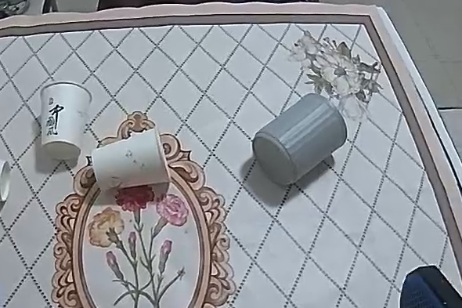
Pushing the grey cup located at (x=308, y=131) rightward: does that bring it nearer the image centre?
no

When passing the white printed cup located at (x=125, y=162) over to the grey cup located at (x=308, y=131), does the object travel rightward in the photo?
yes

If you slide a card upward over the picture from the bottom, which of the plain white cup located at (x=65, y=103) or the white printed cup located at (x=125, y=162) disappears sooner?
the white printed cup

